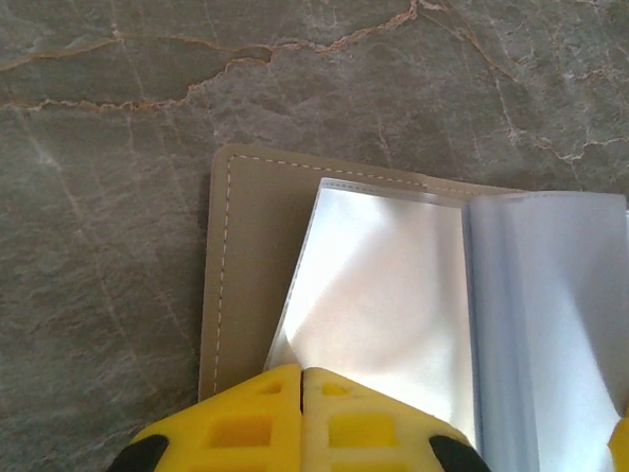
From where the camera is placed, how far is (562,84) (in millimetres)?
152

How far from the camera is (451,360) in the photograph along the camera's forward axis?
11.3cm

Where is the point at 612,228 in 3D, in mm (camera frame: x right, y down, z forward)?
(92, -2, 130)

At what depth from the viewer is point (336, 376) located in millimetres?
86

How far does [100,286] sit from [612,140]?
0.179 meters

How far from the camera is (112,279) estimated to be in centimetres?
8.8

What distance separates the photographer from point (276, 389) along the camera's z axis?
81 mm

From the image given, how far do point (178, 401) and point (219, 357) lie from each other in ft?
0.040

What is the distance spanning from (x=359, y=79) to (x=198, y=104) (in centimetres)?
4.6

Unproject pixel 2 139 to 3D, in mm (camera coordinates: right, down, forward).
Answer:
(-64, -20, 83)

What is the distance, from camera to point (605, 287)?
125mm

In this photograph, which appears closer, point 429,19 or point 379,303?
point 379,303

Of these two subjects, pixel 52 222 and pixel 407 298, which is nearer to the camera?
pixel 52 222

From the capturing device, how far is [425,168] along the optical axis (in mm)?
123

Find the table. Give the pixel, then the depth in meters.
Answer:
(97,108), 0.091 meters

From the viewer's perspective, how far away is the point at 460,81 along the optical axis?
13.3 centimetres

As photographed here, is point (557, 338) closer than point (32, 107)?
No
